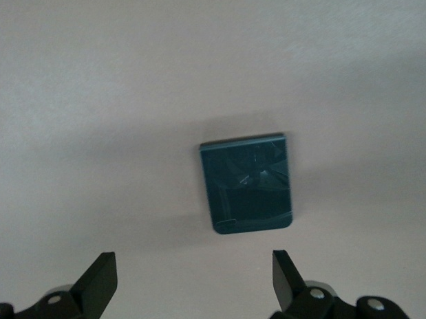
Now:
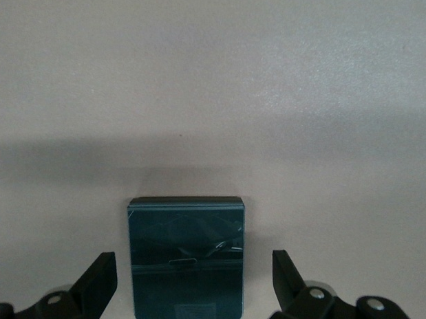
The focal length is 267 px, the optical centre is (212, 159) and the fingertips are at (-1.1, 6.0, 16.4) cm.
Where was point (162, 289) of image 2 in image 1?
[231, 207]
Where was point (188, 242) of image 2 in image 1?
[246, 169]
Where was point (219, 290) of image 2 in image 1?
[274, 204]
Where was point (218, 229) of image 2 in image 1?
[268, 158]
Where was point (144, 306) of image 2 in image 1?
[219, 221]
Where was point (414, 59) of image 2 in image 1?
out of view
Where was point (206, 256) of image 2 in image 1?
[261, 178]
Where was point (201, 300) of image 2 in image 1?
[260, 212]
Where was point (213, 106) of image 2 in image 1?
[253, 64]
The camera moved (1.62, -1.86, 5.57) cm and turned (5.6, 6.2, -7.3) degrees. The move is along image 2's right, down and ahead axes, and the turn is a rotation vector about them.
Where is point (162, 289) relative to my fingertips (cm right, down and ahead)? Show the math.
In image 1: (231, 207)
Lens distortion: small
Corrected for the turn = (231, 207) rotated by (-5.6, -6.2, 7.3) degrees = (194, 235)
Shift in y = 235 − 289 = -54 px
Pixels from centre = 235 − 159 = 76 px
Depth = (focal length × move down − pixels from centre × move ahead) ÷ shift = (267 × (-1.86) − 76 × 5.57) ÷ (-54) = (-496.62 − 423.32) ÷ (-54) = -919.94 ÷ (-54) = 17.0 cm
Right of the camera = (x − centre x) × depth ÷ focal length = (162 − 212) × 17.0 ÷ 267 = -3.2 cm
Down from the camera = (y − centre y) × depth ÷ focal length = (289 − 159) × 17.0 ÷ 267 = 8.3 cm
From the fingertips = (right, down, depth) − fingertips = (-3.2, 8.3, 17.0) − (-1.1, 6.0, 16.4) = (-2.1, 2.3, 0.6) cm
Would closing now pinch that exact spot? no
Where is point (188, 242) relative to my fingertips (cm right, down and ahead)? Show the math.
In image 1: (246, 169)
Lens distortion: small
Corrected for the turn = (246, 169) rotated by (-5.6, -6.2, 7.3) degrees = (214, 198)
Shift in y = 198 − 242 = -44 px
Pixels from centre = 198 − 159 = 39 px
Depth = (focal length × move down − pixels from centre × move ahead) ÷ shift = (267 × (-1.86) − 39 × 5.57) ÷ (-44) = (-496.62 − 217.23) ÷ (-44) = -713.85 ÷ (-44) = 16.2 cm
Right of the camera = (x − centre x) × depth ÷ focal length = (188 − 212) × 16.2 ÷ 267 = -1.5 cm
Down from the camera = (y − centre y) × depth ÷ focal length = (242 − 159) × 16.2 ÷ 267 = 5.0 cm
From the fingertips = (right, down, depth) − fingertips = (-1.5, 5.0, 16.2) − (-1.1, 6.0, 16.4) = (-0.4, -1.0, -0.2) cm
Would closing now pinch that exact spot? yes
